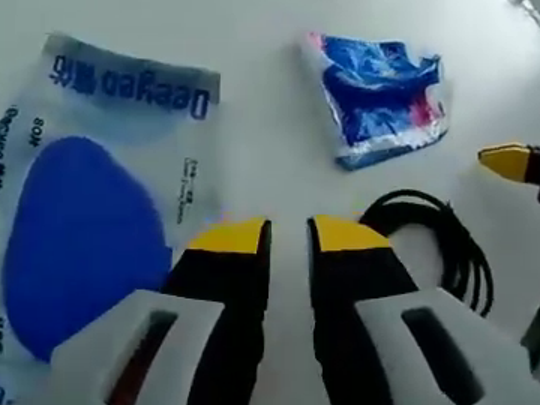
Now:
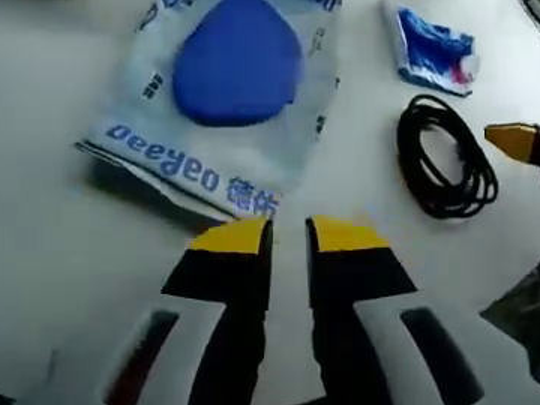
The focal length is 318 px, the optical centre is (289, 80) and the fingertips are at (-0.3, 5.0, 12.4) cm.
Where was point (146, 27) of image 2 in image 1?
out of view
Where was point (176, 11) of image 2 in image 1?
out of view
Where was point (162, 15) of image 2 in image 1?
out of view
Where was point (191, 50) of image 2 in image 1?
[14, 270]
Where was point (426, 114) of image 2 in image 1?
[393, 214]
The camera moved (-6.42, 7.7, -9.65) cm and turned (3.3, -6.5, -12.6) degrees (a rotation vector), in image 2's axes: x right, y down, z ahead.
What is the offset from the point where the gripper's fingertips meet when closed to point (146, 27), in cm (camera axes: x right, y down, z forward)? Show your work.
In image 1: out of view, so can't triangulate
Depth by eye ≈ 16.9 cm
Right of the camera ≈ -8.3 cm
Down from the camera ≈ -3.0 cm
From the fingertips = (right, down, depth) - fingertips = (-8.3, -3.0, 16.9) - (-0.3, 5.0, 12.4) = (-8.0, -8.0, 4.5) cm
Between the fingers? no
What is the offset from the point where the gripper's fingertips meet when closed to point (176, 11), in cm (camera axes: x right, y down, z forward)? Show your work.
In image 1: out of view, so can't triangulate
Depth by eye ≈ 19.3 cm
Right of the camera ≈ -7.3 cm
Down from the camera ≈ -4.5 cm
From the fingertips = (right, down, depth) - fingertips = (-7.3, -4.5, 19.3) - (-0.3, 5.0, 12.4) = (-7.0, -9.5, 6.9) cm
Between the fingers? no
